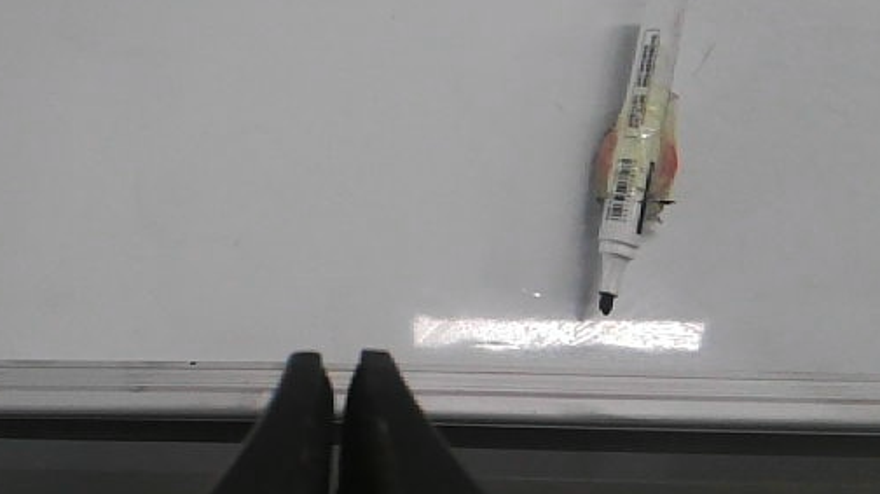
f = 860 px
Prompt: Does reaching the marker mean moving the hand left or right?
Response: That's right.

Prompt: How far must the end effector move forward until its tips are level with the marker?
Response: 20.1 cm or so.

